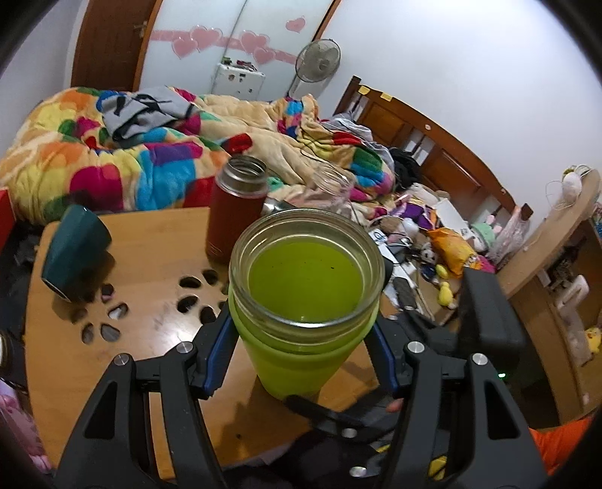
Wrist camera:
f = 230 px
* **further back: the point at (x=332, y=108) or the colourful blanket at (x=132, y=151):** point at (x=332, y=108)
* **further back: the point at (x=428, y=195) or the point at (x=219, y=127):** point at (x=428, y=195)
* **further back: the point at (x=267, y=396) or the point at (x=392, y=81):** point at (x=392, y=81)
